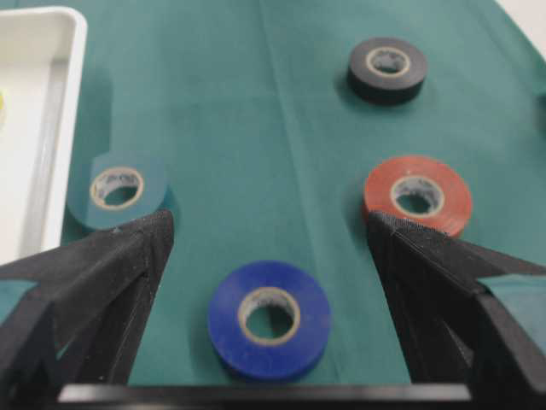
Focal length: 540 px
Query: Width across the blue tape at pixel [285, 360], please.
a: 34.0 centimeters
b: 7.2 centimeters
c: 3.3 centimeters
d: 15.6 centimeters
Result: b
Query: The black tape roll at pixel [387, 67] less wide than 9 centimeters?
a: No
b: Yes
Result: b
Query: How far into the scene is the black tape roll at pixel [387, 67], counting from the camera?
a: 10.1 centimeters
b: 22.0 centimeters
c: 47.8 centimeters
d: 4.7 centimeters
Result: c
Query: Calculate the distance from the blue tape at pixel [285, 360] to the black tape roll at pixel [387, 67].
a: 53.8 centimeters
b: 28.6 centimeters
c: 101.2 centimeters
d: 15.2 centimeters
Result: b
